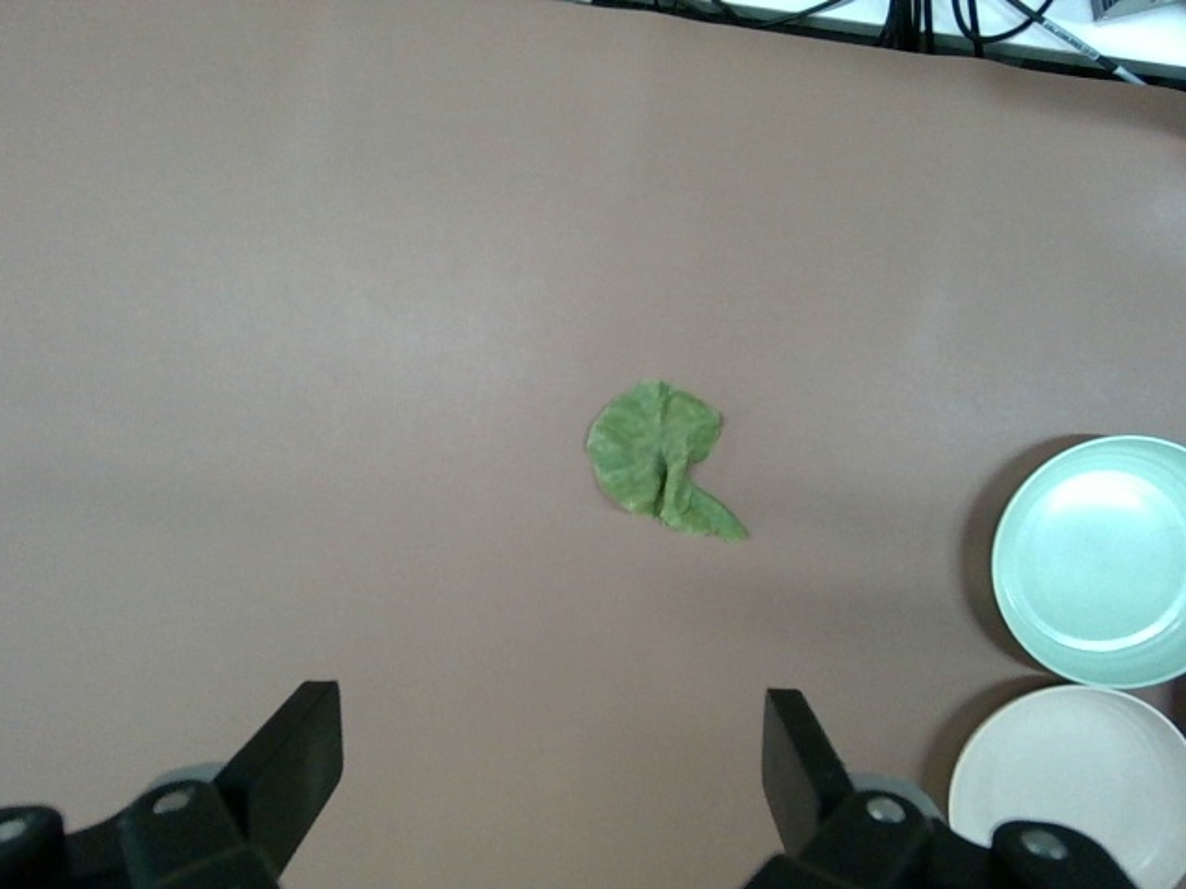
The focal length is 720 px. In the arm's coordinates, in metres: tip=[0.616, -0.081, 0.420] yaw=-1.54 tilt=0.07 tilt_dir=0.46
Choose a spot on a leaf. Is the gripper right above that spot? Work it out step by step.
Leaf: at (656, 430)
Where the gripper would land: (602, 514)
Offset right in the picture ≈ 0.045 m
Offset up in the picture ≈ 0.069 m
Picture right, in the arm's axes = (cos(yaw), sin(yaw)) = (cos(-1.54), sin(-1.54)) = (0.031, -1.000)
Picture up, in the arm's axes = (-sin(yaw), cos(yaw)) = (1.000, 0.031)
Move = offset right × picture right + offset up × picture up = 0.045 × (0.031, -1.000) + 0.069 × (1.000, 0.031) = (0.070, -0.043) m
Target = tip + move = (0.616, -0.081) + (0.070, -0.043) = (0.686, -0.124) m
Length of the move = √(0.070² + (-0.043)²) = 0.082 m
Lined up (within 0.02 m)? 0.082 ≥ 0.02, so no
